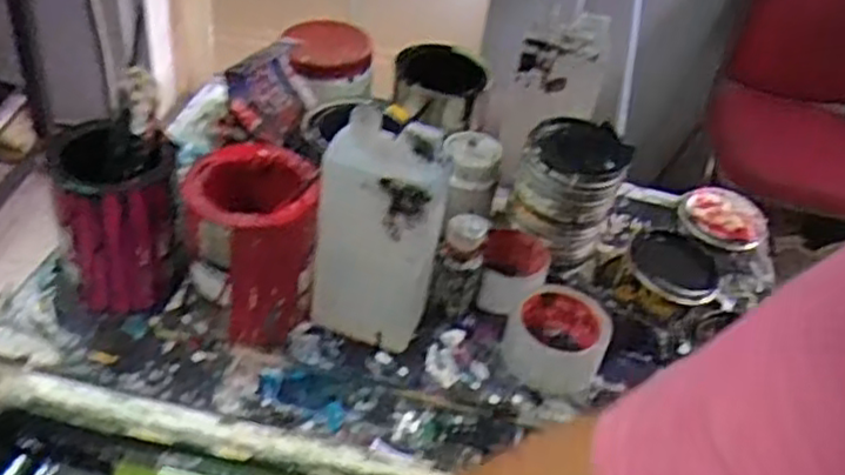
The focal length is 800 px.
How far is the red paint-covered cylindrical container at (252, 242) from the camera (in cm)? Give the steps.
Edges: (252, 141), (253, 347)
Real span ≈ 18.2 cm
Apparent span = sqrt((253 - 252)^2 + (347 - 141)^2) = 206 px
Depth = focal length * real span / apparent span = 800 * 18.2 / 206 = 70.7 cm
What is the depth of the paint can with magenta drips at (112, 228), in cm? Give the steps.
Edges: (110, 118), (120, 315)
Real span ≈ 18.0 cm
Apparent span = sqrt((120 - 110)^2 + (315 - 118)^2) = 197 px
Depth = focal length * real span / apparent span = 800 * 18.0 / 197 = 73.1 cm
